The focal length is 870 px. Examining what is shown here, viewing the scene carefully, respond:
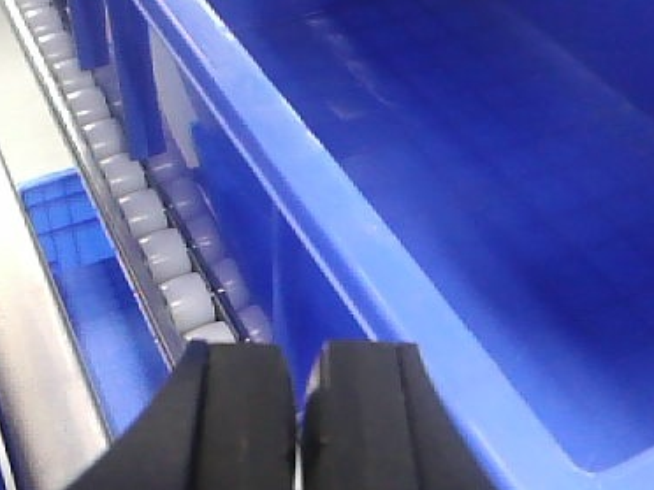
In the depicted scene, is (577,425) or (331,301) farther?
(577,425)

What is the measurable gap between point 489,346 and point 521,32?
0.293m

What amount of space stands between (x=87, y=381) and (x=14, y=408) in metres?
0.031

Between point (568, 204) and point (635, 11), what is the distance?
135 mm

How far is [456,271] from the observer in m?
0.480

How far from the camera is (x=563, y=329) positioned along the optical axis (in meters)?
0.456

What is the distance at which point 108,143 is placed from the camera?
1.792 ft

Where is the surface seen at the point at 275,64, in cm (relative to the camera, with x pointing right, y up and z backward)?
(-3.7, 12.8, -61.0)

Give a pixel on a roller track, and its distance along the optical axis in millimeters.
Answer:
(108, 146), 546 millimeters

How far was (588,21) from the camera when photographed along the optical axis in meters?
0.592

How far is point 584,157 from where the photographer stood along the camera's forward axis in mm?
550

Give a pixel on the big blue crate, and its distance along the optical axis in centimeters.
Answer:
[574,181], 53.4 centimeters

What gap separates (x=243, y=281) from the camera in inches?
16.32

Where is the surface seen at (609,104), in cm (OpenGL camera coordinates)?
(18.4, 9.3, -58.7)

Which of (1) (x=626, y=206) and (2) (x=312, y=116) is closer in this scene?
(1) (x=626, y=206)

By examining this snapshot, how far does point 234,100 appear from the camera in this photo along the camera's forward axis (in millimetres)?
286

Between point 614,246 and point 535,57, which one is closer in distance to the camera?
point 614,246

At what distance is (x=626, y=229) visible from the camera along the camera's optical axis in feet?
1.671

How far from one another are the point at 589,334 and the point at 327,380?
0.370 meters
